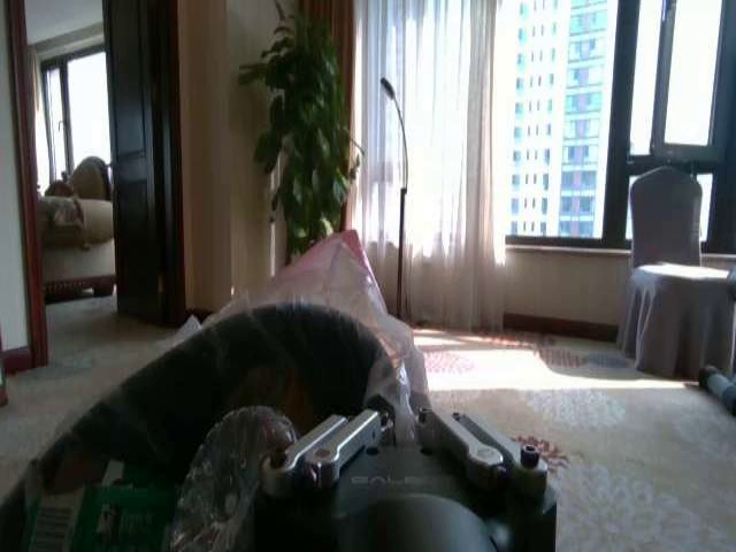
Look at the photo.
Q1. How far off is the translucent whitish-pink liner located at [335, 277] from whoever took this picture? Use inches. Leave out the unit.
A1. 10.4

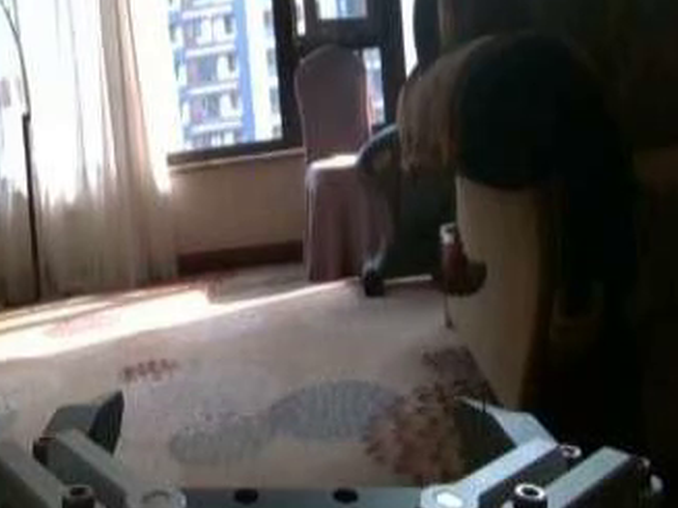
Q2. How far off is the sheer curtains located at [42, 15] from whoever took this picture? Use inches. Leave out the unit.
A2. 143.7

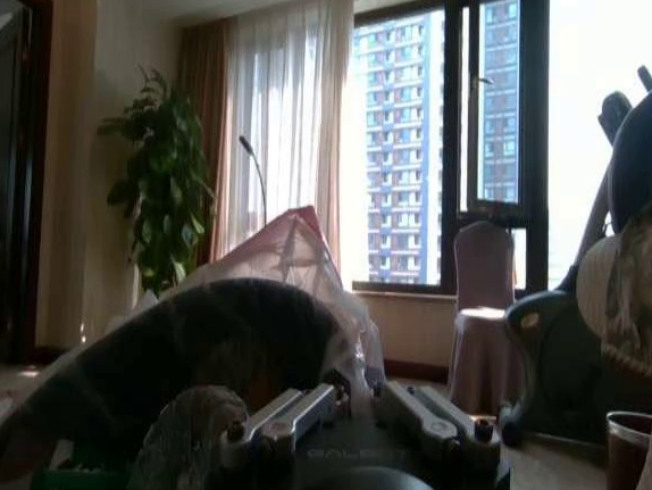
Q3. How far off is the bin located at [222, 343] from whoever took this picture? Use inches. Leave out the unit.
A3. 9.2

